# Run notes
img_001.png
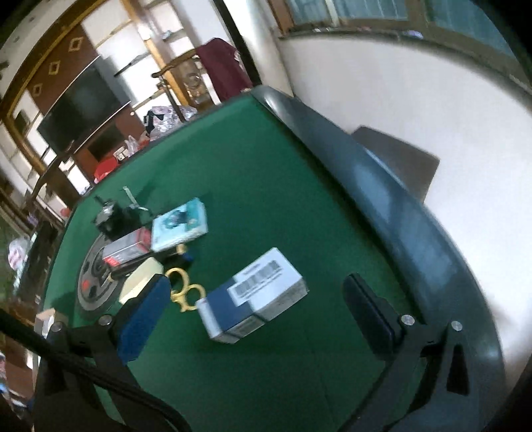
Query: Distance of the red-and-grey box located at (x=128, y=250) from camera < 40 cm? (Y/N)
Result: Y
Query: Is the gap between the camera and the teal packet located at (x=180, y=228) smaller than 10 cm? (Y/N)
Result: N
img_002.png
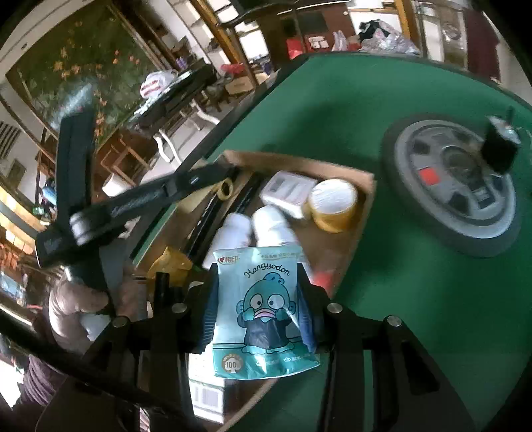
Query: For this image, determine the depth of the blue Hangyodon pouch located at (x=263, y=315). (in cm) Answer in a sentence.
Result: The estimated depth of the blue Hangyodon pouch located at (x=263, y=315) from the camera is 9.6 cm.
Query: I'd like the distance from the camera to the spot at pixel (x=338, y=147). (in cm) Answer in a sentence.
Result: The range from the camera to the spot at pixel (x=338, y=147) is 23.4 cm.
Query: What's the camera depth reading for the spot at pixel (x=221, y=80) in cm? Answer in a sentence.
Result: By my estimate, the spot at pixel (x=221, y=80) is 146.2 cm from the camera.
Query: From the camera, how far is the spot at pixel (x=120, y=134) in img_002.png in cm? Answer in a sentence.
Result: By my estimate, the spot at pixel (x=120, y=134) in img_002.png is 192.7 cm from the camera.
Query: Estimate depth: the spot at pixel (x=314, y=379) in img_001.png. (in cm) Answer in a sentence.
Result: The estimated depth of the spot at pixel (x=314, y=379) in img_001.png from the camera is 11.1 cm.
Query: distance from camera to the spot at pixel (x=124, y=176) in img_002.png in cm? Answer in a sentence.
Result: The distance from the camera to the spot at pixel (x=124, y=176) in img_002.png is 200.1 cm.
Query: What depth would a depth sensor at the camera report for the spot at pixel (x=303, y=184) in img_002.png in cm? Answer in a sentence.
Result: The camera sees the spot at pixel (x=303, y=184) in img_002.png at a depth of 18.3 cm.
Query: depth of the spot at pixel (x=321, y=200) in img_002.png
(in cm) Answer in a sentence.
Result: The range from the camera to the spot at pixel (x=321, y=200) in img_002.png is 16.6 cm.
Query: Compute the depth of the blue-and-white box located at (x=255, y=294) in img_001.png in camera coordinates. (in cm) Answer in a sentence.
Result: The range from the camera to the blue-and-white box located at (x=255, y=294) in img_001.png is 13.3 cm.
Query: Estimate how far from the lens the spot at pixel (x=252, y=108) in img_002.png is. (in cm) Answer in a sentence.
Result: Relative to the camera, the spot at pixel (x=252, y=108) in img_002.png sits at a depth of 38.6 cm.
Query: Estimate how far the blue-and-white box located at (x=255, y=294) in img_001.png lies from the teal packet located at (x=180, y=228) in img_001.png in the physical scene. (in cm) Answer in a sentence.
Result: The teal packet located at (x=180, y=228) in img_001.png and the blue-and-white box located at (x=255, y=294) in img_001.png sit about 14.0 cm from each other.
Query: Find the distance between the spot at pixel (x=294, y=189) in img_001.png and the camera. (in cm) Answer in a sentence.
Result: The camera's distance to the spot at pixel (x=294, y=189) in img_001.png comes out to 23.1 cm.
